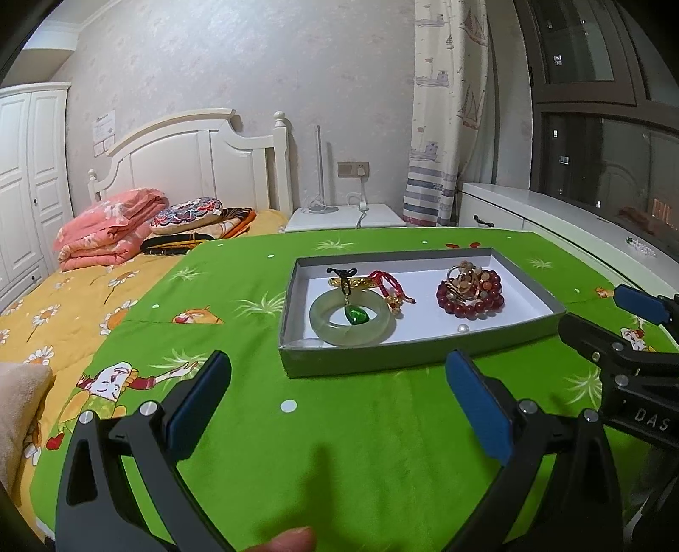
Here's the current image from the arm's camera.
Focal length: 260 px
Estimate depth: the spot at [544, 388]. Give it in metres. 0.161 m
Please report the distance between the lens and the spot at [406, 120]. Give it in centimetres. 124.1 cm
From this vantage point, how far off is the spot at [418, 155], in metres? 1.080 m
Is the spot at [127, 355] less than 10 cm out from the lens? no
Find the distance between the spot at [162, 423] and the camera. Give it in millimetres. 60 mm
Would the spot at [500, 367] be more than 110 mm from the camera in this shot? yes
